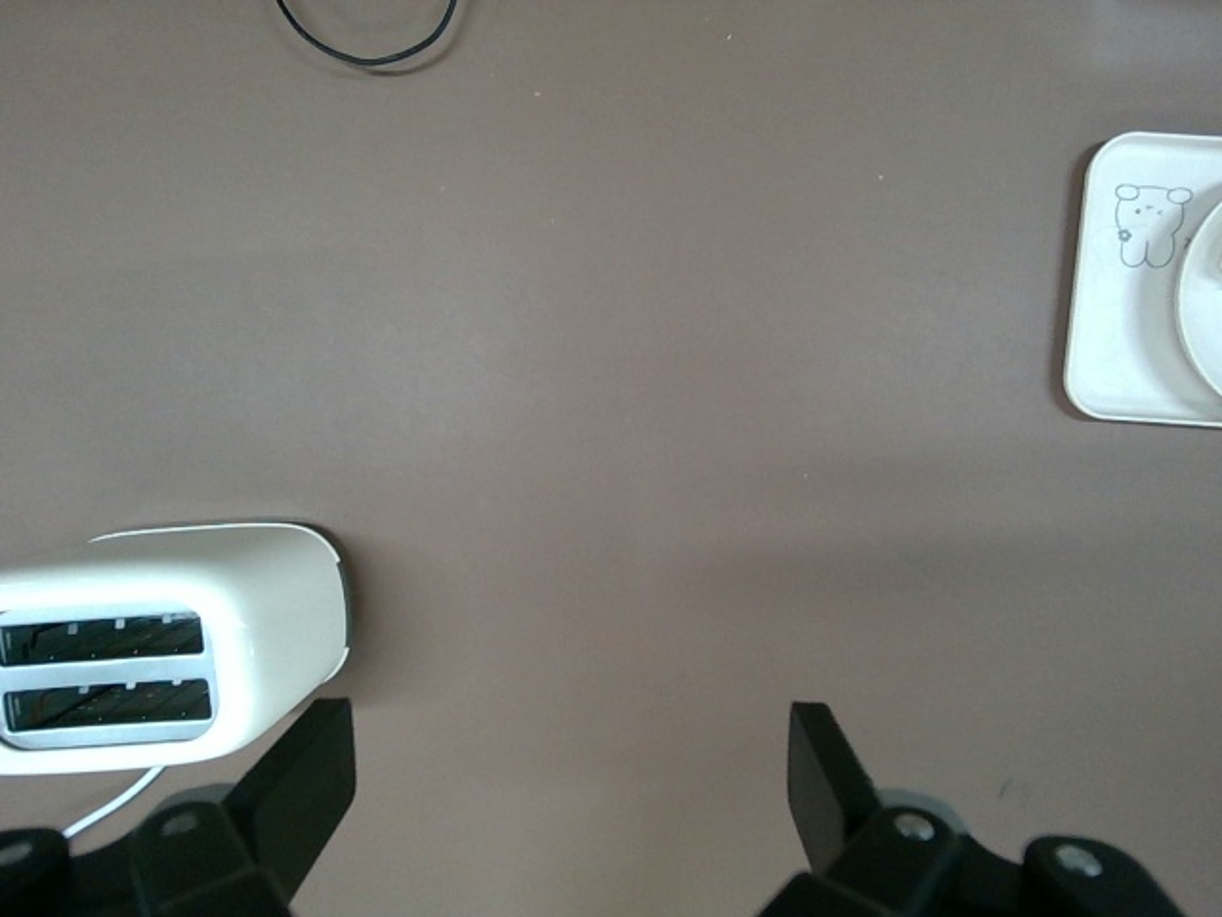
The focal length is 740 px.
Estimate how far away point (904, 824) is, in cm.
10.5
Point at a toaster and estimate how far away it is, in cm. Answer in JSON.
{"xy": [165, 640], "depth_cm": 48.4}
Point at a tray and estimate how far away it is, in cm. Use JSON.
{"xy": [1117, 316], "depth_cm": 57.8}
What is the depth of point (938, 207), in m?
0.579
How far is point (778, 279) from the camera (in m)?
0.583
